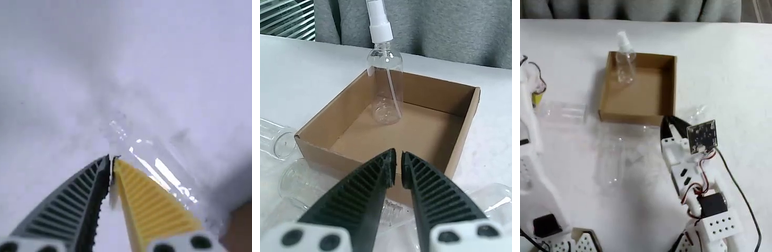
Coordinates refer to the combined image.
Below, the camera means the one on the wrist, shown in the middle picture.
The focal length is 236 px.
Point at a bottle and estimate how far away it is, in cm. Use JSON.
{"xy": [385, 84], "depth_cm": 27.8}
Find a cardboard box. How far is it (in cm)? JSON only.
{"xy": [436, 94], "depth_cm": 30.6}
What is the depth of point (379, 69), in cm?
26.3
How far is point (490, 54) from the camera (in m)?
0.406
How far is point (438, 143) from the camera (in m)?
0.282
